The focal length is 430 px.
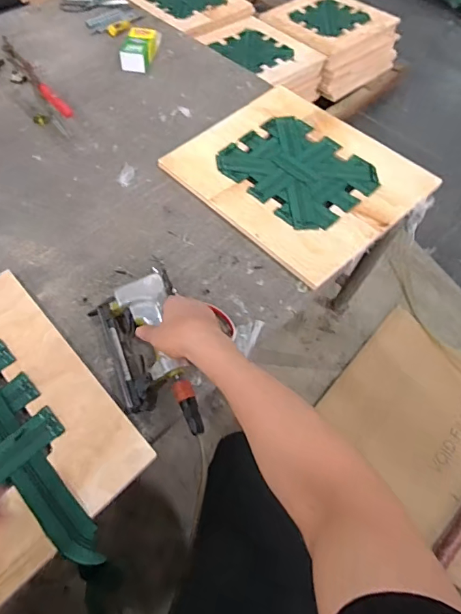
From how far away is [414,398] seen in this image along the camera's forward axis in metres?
1.20

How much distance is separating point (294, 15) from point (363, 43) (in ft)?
1.05

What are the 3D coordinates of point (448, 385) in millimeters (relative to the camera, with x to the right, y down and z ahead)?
(578, 204, 1241)

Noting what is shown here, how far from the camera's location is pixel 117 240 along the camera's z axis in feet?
2.54

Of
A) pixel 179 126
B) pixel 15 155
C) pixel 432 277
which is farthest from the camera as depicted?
pixel 432 277

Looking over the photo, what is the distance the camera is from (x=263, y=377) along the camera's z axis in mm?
490

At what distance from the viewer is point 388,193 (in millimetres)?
874

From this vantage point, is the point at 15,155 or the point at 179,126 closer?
the point at 15,155

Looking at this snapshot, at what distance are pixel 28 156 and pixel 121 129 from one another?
214 mm

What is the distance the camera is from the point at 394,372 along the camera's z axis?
121.6cm

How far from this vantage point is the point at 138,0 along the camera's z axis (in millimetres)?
1609

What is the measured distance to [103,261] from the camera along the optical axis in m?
0.75

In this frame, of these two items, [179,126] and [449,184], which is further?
[449,184]

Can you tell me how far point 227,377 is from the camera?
19.80 inches

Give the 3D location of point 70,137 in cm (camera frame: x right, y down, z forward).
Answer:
(-35.6, -37.7, 90.0)

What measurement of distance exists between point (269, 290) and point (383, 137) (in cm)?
169.3

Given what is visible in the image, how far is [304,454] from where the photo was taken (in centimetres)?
43.6

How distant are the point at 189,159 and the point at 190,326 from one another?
48.1 centimetres

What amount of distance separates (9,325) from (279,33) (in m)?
1.62

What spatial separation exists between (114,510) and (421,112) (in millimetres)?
2167

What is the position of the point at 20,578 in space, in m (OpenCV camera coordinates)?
(-0.243, 0.311, 0.499)

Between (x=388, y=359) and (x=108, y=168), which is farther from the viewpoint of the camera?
(x=388, y=359)

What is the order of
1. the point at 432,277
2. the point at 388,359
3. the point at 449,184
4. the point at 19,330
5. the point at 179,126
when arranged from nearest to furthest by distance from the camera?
1. the point at 19,330
2. the point at 179,126
3. the point at 388,359
4. the point at 432,277
5. the point at 449,184
